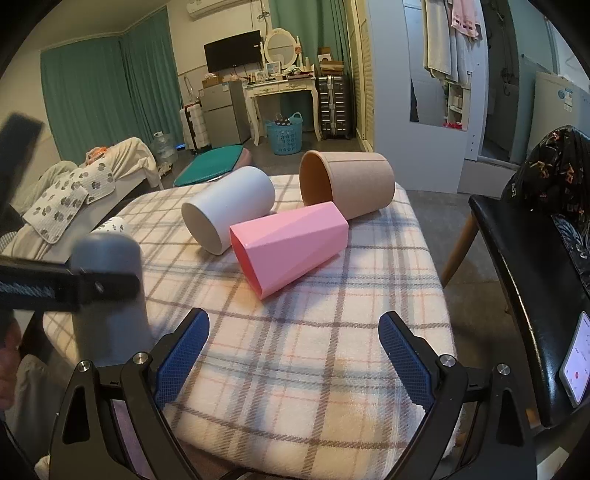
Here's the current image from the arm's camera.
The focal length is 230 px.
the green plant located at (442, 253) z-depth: Not found.
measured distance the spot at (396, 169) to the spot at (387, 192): 117.2 cm.
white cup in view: Yes.
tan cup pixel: (347, 188)
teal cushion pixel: (210, 166)
